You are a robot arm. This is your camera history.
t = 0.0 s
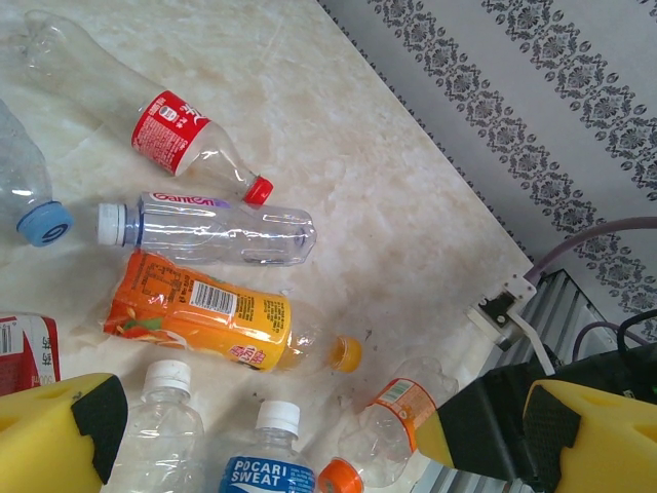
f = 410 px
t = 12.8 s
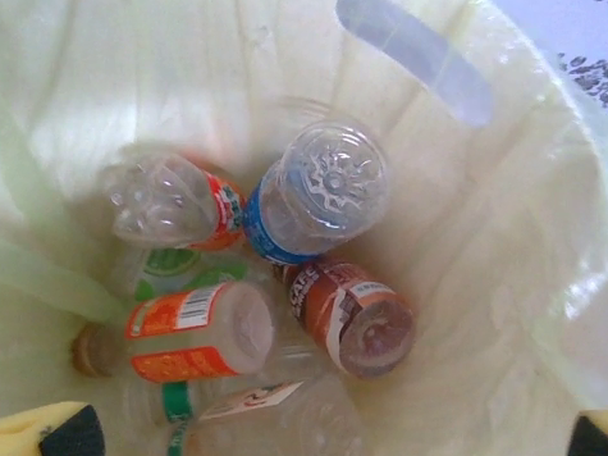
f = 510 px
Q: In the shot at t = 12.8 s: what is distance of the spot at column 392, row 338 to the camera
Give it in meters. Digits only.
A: 0.309
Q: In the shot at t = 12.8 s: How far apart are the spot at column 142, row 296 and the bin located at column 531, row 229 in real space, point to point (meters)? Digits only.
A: 0.272
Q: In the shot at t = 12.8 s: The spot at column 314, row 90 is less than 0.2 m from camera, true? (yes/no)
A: No.
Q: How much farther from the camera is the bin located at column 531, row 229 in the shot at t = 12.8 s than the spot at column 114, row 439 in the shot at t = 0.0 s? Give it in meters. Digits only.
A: 0.118
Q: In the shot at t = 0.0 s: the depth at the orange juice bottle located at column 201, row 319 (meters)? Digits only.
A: 0.277
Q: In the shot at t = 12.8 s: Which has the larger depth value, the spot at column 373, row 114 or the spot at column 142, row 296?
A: spot at column 142, row 296
